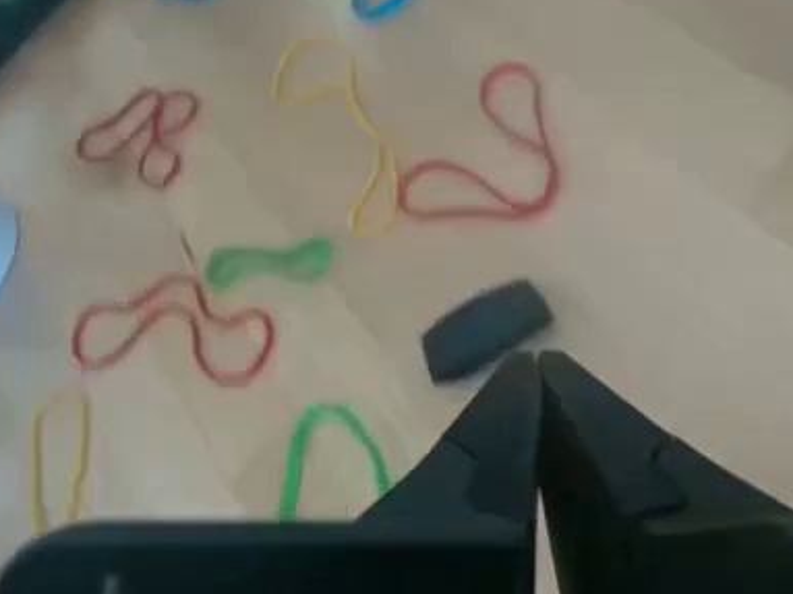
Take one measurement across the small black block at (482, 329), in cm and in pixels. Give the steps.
True size ≈ 5.1 cm
Edges: (427, 363), (541, 295)
Size in pixels = sqrt((541 - 427)^2 + (363 - 295)^2) = 133 px
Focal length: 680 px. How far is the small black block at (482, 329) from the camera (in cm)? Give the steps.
Depth = focal length * true size / size in pixels = 680 * 5.1 / 133 = 26.1 cm
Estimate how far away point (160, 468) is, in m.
0.318
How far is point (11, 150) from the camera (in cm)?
46.9
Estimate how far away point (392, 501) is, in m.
0.062
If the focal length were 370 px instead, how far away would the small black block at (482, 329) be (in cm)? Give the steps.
Depth = focal length * true size / size in pixels = 370 * 5.1 / 133 = 14.2 cm
